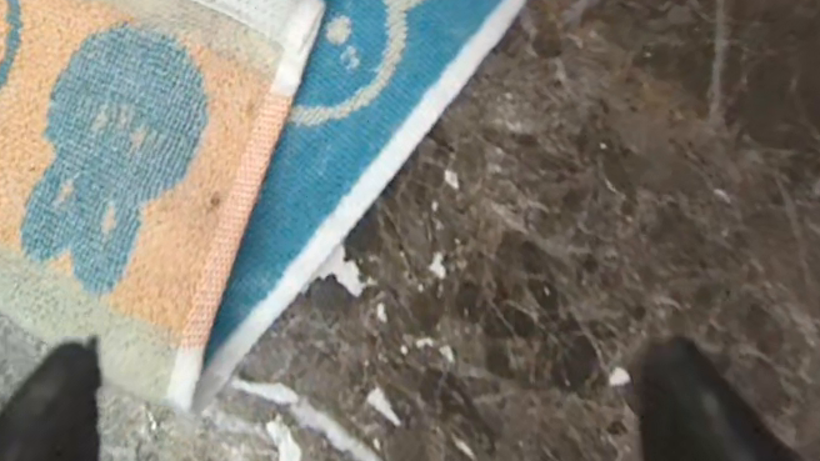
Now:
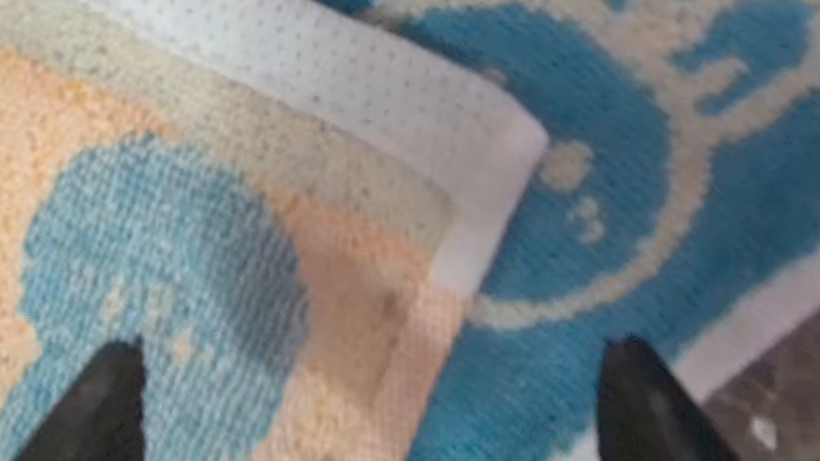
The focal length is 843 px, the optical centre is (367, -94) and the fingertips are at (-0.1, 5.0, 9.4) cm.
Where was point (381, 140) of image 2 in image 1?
[245, 18]
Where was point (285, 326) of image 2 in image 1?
[195, 115]
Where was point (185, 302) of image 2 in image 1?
[141, 111]
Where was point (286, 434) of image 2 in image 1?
[194, 178]
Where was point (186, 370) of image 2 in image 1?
[141, 146]
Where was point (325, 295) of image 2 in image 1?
[217, 101]
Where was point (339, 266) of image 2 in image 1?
[223, 86]
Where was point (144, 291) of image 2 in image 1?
[118, 110]
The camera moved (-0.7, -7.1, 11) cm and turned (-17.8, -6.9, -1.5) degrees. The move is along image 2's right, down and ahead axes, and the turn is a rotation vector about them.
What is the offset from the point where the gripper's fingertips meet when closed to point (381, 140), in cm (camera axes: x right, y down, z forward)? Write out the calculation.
In image 1: (245, 18)
Lens distortion: small
With the camera's turn undone = (245, 18) rotated by (17.8, 6.9, 1.5) degrees = (348, -248)
Parallax in y = -248 - 140 = -388 px
Pixels from centre = -248 - (-94) = -154 px
Depth = (focal length * move down - pixels from centre * move ahead) / parallax = (843 * (-7.1) - (-154) * 11) / (-388) = (-5985.3 - (-1694)) / (-388) = -4291.3 / (-388) = 11.1 cm
Right of the camera: about 0.2 cm
Down from the camera: about 2.9 cm
From the fingertips = (right, down, depth) - fingertips = (0.2, 2.9, 11.1) - (-0.1, 5.0, 9.4) = (0.3, -2.1, 1.7) cm
Is that point where the fingertips would close? no
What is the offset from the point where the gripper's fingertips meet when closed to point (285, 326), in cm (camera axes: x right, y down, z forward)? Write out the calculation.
In image 1: (195, 115)
Lens distortion: small
With the camera's turn undone = (195, 115) rotated by (17.8, 6.9, 1.5) degrees = (301, -156)
Parallax in y = -156 - 326 = -482 px
Pixels from centre = -156 - (-94) = -62 px
Depth = (focal length * move down - pixels from centre * move ahead) / parallax = (843 * (-7.1) - (-62) * 11) / (-482) = (-5985.3 - (-682)) / (-482) = -5303.3 / (-482) = 11.0 cm
Right of the camera: about -1.1 cm
Down from the camera: about 5.1 cm
From the fingertips = (right, down, depth) - fingertips = (-1.1, 5.1, 11.0) - (-0.1, 5.0, 9.4) = (-1.0, 0.1, 1.6) cm
Is that point where the fingertips would close? maybe
